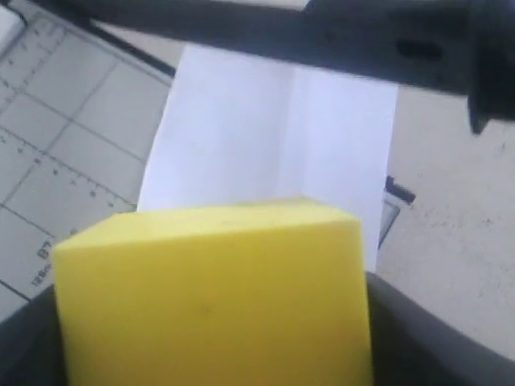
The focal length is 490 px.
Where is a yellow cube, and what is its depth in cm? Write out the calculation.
Location: (212, 326)
Opposite edges: (66, 356), (369, 333)
Size in pixels = sqrt((369 - 66)^2 + (356 - 333)^2) = 304 px
Physical size: about 6.3 cm
Distance from the camera = focal length * physical size / size in pixels = 490 * 6.3 / 304 = 10.2 cm
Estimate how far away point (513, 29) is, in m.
0.113
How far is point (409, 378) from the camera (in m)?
0.092
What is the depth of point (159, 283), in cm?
9.8
